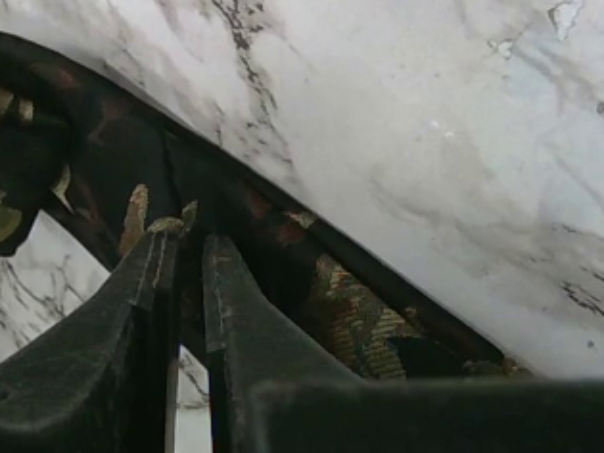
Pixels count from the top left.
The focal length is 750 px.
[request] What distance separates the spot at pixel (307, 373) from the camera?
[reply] ~0.082 meters
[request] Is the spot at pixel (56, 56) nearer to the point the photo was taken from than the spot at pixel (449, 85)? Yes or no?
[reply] No
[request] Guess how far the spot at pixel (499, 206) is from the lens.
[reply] ~0.126 meters
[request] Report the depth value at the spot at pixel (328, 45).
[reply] ~0.137 meters
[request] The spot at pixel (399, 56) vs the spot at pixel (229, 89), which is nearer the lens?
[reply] The spot at pixel (399, 56)
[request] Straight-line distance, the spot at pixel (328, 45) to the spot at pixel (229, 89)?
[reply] ~0.024 meters
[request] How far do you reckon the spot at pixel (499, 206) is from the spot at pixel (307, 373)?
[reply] ~0.057 meters
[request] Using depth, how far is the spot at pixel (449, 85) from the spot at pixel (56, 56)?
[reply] ~0.087 meters
